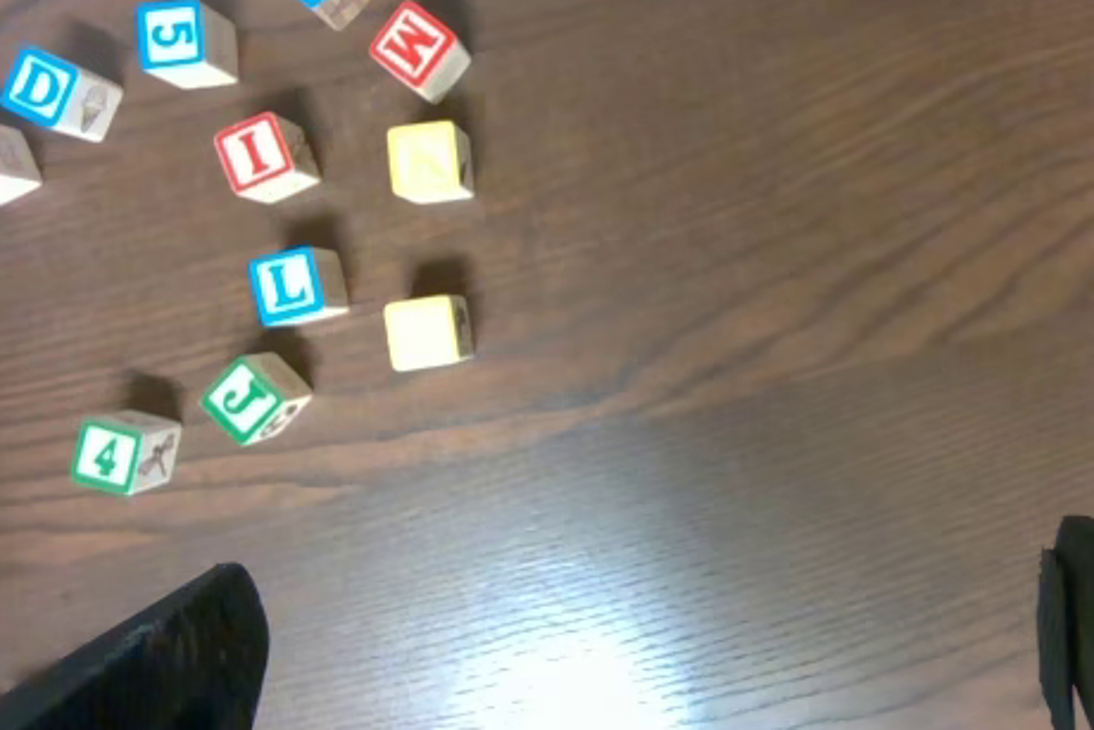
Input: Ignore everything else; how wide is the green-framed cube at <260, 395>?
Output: 3.8 cm.
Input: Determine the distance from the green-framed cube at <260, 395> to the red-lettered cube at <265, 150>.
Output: 11.1 cm.
